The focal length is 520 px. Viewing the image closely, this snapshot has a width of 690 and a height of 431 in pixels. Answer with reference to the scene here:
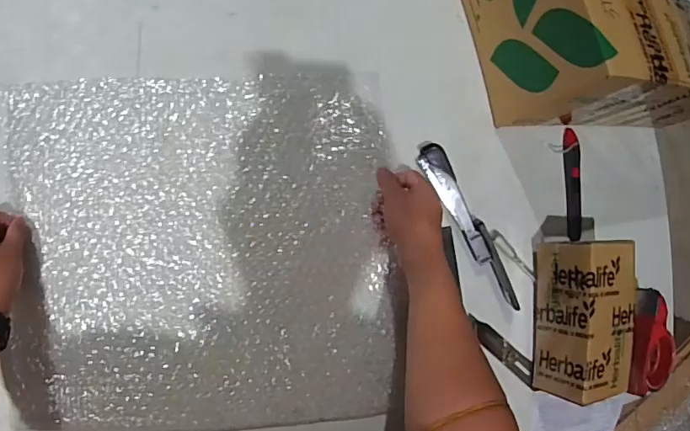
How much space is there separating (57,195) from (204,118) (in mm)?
182

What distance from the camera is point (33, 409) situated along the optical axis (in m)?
0.453

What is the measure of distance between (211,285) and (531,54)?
1.529 feet

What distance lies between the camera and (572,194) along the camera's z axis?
71.9 centimetres

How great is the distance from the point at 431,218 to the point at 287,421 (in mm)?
269

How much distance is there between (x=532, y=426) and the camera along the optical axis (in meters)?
0.664

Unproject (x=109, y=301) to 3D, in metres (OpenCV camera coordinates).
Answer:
(-0.243, 0.087, 0.492)

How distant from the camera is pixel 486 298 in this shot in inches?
25.57

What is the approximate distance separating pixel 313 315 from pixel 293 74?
28.0 cm

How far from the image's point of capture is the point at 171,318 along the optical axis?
50.8 cm

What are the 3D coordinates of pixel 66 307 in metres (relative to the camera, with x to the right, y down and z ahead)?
(-0.288, 0.094, 0.477)

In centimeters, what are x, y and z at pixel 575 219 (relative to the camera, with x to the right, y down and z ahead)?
(34.7, -0.5, 71.7)

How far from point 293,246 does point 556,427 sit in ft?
1.561

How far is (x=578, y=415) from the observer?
685 millimetres

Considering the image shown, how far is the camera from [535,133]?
27.94 inches

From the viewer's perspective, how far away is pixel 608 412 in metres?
0.721

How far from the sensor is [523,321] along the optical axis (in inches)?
26.33
